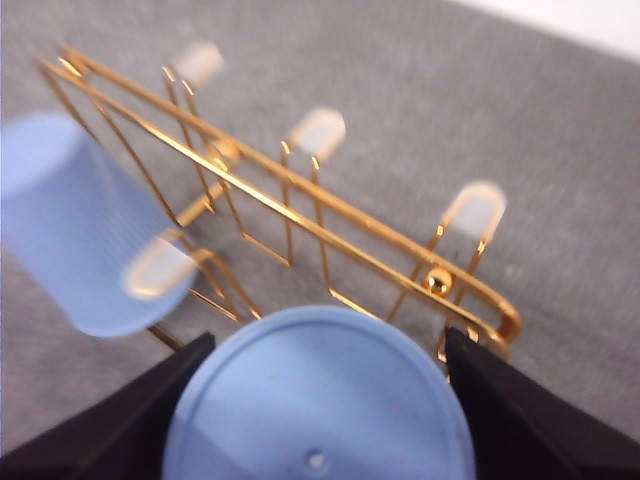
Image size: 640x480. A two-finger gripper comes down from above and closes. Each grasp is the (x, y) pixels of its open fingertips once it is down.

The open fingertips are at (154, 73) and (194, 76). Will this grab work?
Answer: No

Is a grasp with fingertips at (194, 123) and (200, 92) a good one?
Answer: No

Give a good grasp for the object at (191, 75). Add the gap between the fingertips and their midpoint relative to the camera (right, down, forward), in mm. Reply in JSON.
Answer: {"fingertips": [[181, 94], [223, 96]], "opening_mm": 29, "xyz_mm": [-83, -95, 299]}

